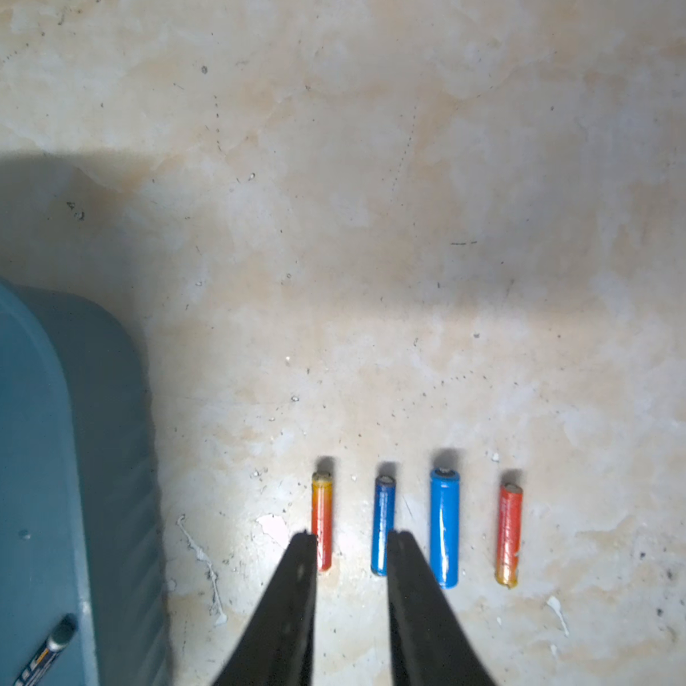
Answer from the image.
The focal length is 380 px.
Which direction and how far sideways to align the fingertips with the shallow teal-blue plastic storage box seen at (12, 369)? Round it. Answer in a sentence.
The TCP must translate sideways to align with the shallow teal-blue plastic storage box seen at (12, 369), by 6 inches to the left.
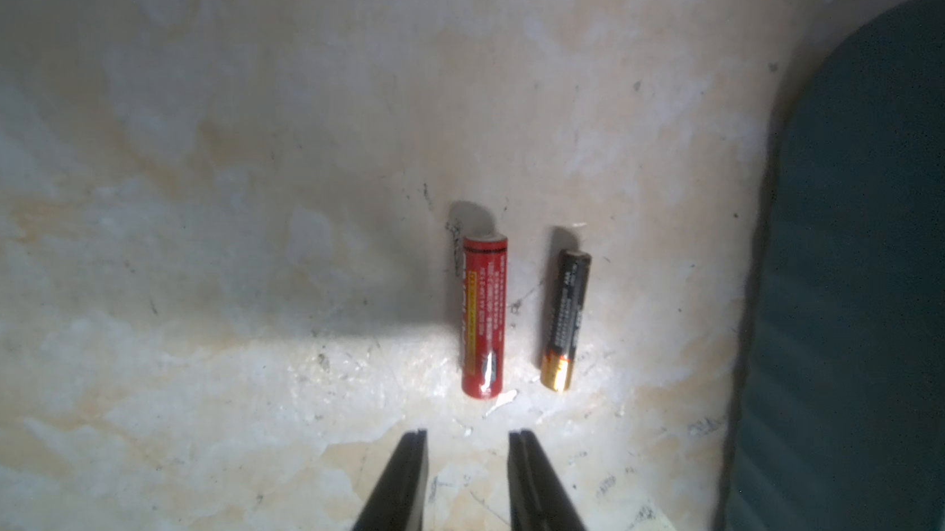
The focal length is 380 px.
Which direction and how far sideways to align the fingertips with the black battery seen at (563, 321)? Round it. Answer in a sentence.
The TCP must translate sideways to align with the black battery seen at (563, 321), by 1 inch to the right.
